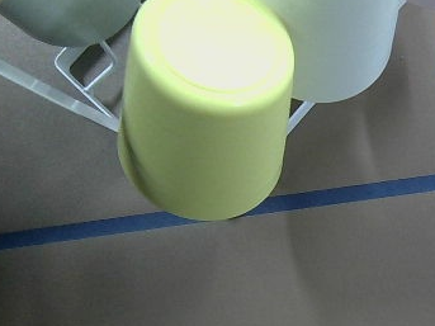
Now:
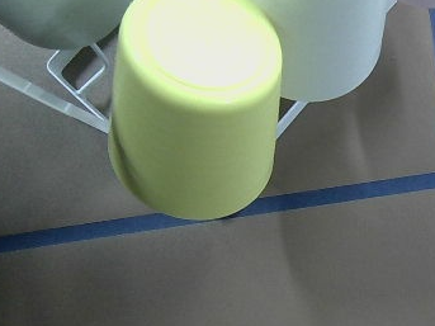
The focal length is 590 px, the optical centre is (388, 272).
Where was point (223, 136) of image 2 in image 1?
[235, 138]
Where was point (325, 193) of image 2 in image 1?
[332, 193]
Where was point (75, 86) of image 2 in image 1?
[83, 83]
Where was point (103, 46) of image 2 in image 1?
[112, 43]
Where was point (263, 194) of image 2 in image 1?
[271, 194]
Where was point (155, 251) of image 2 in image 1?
[161, 250]
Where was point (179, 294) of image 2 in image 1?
[185, 293]
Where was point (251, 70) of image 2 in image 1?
[264, 72]
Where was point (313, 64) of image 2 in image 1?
[325, 65]
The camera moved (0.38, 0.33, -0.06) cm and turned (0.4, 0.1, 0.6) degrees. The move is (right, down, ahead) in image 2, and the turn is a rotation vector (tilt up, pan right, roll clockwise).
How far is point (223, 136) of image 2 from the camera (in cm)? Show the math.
Same point in image 1: (235, 138)
Lens distortion: small
Without the rotation = (235, 138) rotated by (-0.4, -0.1, -0.6) degrees = (233, 144)
Disparity in x = 233 - 223 = 10 px
Pixels from centre = 233 - 388 = -155 px
Depth = (focal length * move right - pixels from centre * move ahead) / disparity = (590 * 0.38 - (-155) * (-0.06)) / 10 = (224.2 - 9.3) / 10 = 214.9 / 10 = 21.5 cm
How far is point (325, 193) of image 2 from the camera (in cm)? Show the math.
Same point in image 1: (332, 193)
Lens distortion: small
Without the rotation = (332, 193) rotated by (-0.4, -0.1, -0.6) degrees = (330, 198)
Disparity in x = 330 - 325 = 5 px, too small to triangulate
Estimated depth: about 36.1 cm
